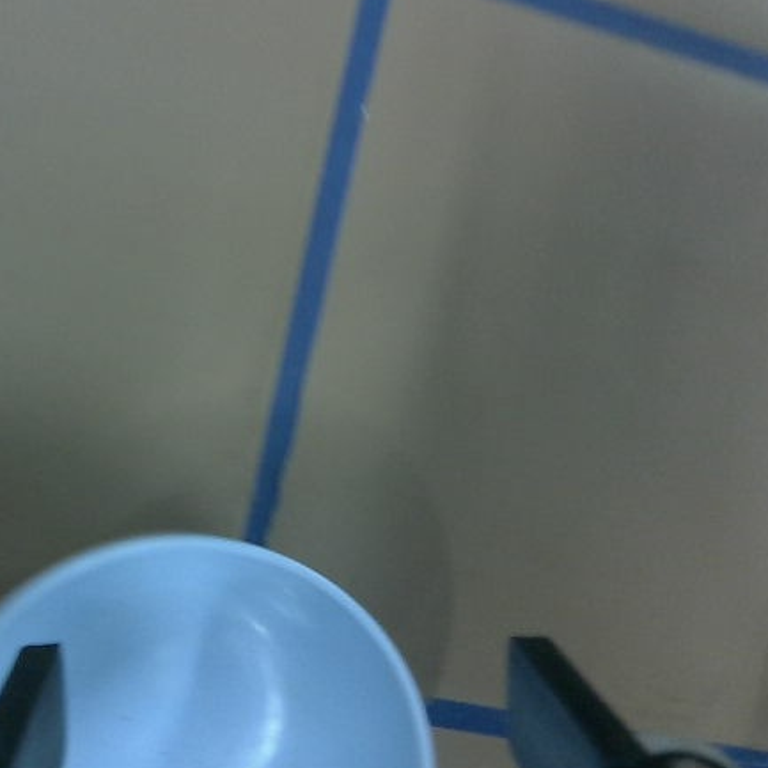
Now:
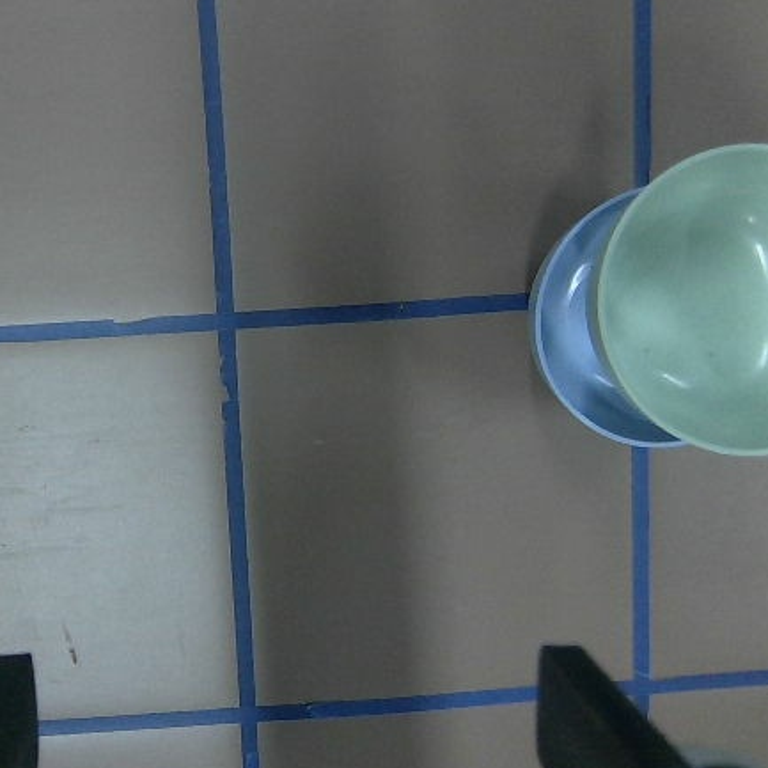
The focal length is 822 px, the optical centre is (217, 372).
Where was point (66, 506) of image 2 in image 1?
out of view
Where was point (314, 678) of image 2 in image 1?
out of view
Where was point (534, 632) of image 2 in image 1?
out of view
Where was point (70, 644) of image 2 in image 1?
out of view
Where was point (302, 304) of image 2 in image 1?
out of view
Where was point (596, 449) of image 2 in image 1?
out of view
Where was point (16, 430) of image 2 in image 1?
out of view
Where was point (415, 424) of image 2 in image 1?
out of view
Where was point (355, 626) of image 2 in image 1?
out of view
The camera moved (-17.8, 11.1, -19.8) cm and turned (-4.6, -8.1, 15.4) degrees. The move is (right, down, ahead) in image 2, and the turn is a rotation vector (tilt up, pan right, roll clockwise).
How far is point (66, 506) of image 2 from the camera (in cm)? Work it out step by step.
Match in image 1: out of view, so can't triangulate
Depth ≈ 48.4 cm
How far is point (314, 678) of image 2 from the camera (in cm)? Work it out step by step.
Match in image 1: out of view, so can't triangulate
Depth ≈ 49.9 cm
